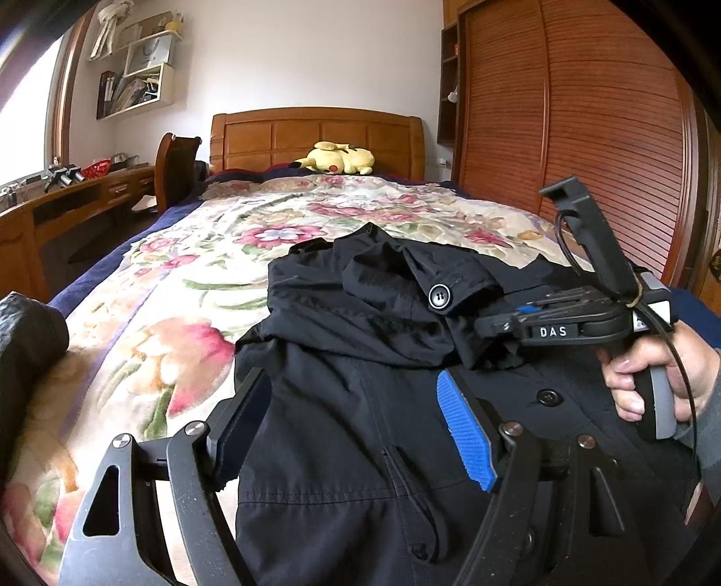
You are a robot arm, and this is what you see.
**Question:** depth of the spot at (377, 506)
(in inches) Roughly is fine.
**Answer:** 5

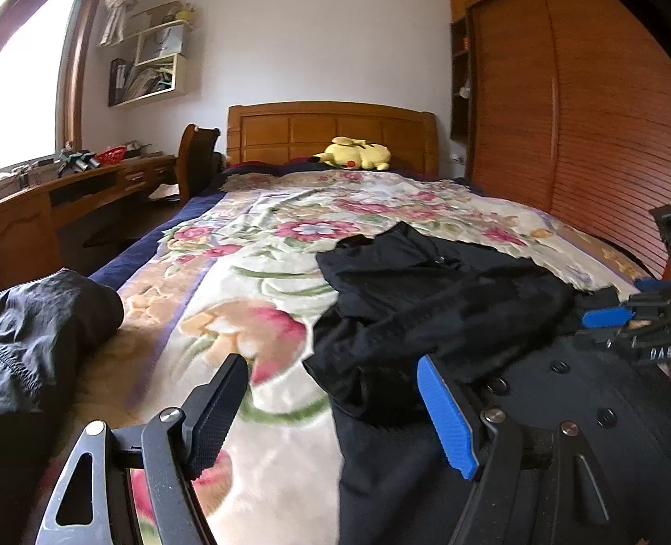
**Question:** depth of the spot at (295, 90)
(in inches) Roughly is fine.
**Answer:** 64

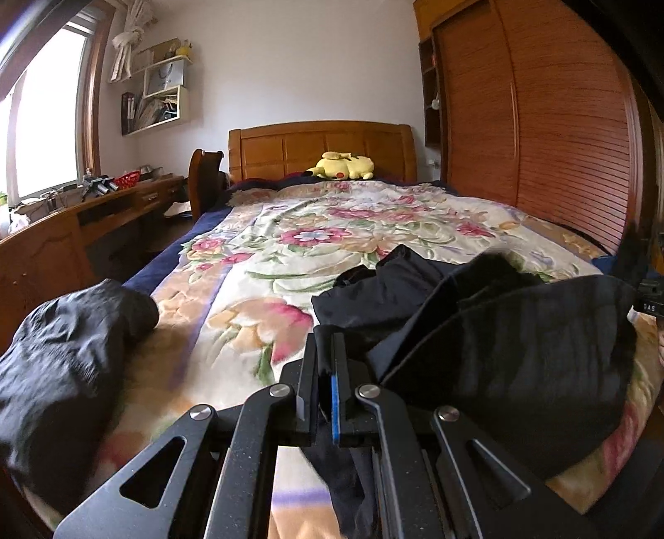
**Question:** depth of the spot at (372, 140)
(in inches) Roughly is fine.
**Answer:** 68

